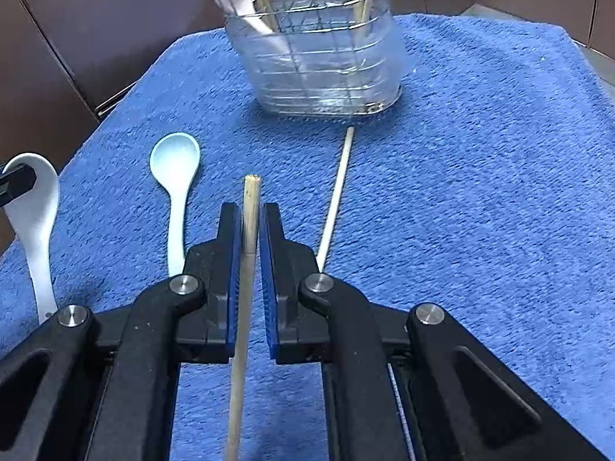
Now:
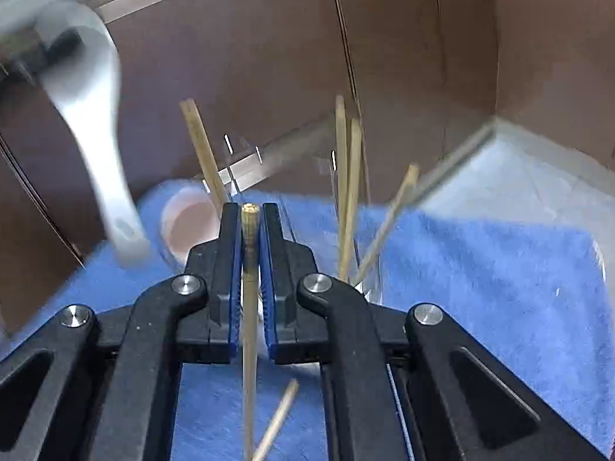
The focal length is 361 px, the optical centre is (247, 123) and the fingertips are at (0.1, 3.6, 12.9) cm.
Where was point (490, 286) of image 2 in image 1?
[481, 52]
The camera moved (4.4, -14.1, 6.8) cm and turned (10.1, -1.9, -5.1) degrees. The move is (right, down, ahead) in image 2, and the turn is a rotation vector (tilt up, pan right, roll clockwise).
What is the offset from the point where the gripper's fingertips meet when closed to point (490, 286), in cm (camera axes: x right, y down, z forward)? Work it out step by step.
In image 1: (481, 52)
Lens distortion: too large to triangulate
Estimated depth ≈ 24.2 cm
Right of the camera ≈ 21.5 cm
Down from the camera ≈ 14.5 cm
From the fingertips = (right, down, depth) - fingertips = (21.5, 14.5, 24.2) - (0.1, 3.6, 12.9) = (21.4, 10.9, 11.3) cm
Is that point where the fingertips would close? no
